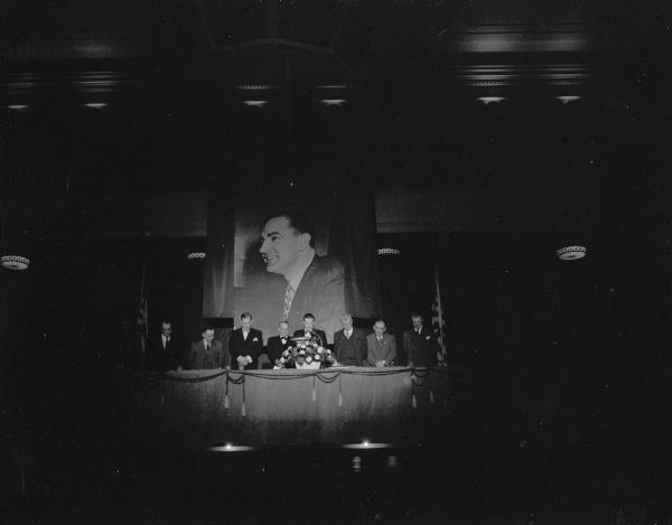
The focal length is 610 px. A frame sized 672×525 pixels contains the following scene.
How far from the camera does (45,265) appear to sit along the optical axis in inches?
401

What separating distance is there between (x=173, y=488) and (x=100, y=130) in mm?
5650

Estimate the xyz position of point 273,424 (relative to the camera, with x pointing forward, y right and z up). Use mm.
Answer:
(6730, -683, -1785)

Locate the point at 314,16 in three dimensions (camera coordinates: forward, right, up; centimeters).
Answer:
(734, -26, 296)

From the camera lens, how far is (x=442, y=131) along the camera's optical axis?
9688mm

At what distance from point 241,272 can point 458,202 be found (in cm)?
399

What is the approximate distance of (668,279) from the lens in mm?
8500

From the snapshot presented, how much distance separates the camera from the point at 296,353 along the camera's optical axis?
25.1 feet

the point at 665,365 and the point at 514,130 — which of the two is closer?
the point at 665,365

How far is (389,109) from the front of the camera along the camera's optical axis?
935cm

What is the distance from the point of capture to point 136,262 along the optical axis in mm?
12008

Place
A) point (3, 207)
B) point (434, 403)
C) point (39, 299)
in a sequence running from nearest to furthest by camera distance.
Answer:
point (434, 403)
point (3, 207)
point (39, 299)

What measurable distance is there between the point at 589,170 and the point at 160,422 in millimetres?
7426

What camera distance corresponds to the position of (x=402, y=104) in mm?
9266

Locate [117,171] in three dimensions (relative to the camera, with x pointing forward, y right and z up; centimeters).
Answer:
(1002, -359, 149)

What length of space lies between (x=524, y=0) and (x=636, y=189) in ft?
11.2

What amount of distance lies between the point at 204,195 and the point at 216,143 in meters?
1.17

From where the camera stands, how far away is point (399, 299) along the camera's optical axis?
39.9 feet

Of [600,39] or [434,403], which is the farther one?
[600,39]

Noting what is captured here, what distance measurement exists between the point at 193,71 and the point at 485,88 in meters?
4.21

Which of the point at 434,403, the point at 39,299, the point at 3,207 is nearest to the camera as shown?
the point at 434,403

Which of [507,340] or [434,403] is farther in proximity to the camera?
[507,340]

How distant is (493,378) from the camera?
686 centimetres
